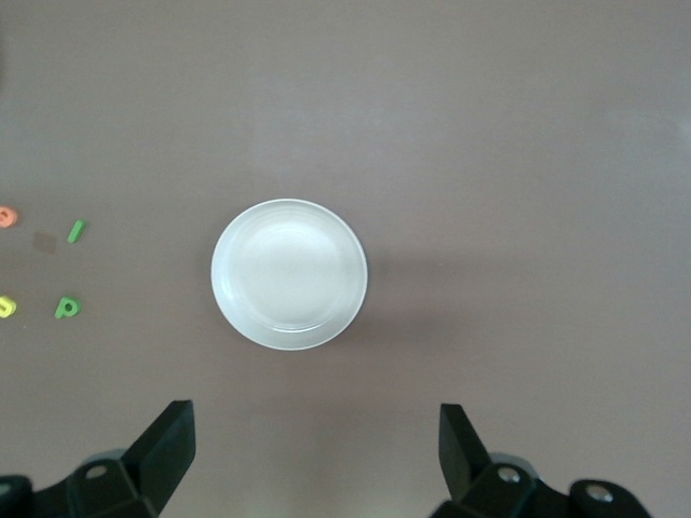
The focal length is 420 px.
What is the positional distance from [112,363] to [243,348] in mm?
186

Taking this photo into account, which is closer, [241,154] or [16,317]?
[241,154]

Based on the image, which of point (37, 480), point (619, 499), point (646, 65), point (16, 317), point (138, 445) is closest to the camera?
point (619, 499)

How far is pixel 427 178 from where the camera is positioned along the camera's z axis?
1.755ft

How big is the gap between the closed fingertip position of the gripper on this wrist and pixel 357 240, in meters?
0.372

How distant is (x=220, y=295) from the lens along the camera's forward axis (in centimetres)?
53.9

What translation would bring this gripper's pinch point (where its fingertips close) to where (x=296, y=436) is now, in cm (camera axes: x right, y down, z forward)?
(-6.3, 19.2, 43.2)

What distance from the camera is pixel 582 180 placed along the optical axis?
535 mm

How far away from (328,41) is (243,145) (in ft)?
0.539

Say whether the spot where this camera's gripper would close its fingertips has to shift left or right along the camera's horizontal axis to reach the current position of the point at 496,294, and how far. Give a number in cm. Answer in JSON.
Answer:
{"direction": "right", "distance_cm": 20.9}

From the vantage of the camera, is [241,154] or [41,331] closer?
[241,154]

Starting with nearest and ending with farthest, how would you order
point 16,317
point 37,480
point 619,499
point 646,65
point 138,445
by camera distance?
1. point 619,499
2. point 138,445
3. point 646,65
4. point 16,317
5. point 37,480

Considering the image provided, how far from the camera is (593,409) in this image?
587 mm

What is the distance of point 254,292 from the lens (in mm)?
555

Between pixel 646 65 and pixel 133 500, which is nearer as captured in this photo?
pixel 133 500

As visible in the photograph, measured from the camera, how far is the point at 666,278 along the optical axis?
1.828 ft

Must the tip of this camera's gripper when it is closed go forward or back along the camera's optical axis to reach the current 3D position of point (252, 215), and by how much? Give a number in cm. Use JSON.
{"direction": "forward", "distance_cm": 36.0}

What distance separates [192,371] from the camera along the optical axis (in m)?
0.581

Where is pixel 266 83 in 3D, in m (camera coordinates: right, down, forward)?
(-0.102, -0.219, 0.515)

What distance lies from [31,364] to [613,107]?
2.783 ft

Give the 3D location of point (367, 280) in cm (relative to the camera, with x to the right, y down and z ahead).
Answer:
(2.6, 2.6, 55.8)

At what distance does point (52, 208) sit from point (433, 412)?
22.96 inches

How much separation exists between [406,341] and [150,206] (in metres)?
0.384

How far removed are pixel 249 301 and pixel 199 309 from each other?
7.2 centimetres

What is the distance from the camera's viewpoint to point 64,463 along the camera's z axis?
60.4cm

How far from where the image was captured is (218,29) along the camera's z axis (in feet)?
1.654

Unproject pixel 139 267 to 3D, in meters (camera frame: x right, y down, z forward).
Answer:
(-0.279, 0.009, 0.556)
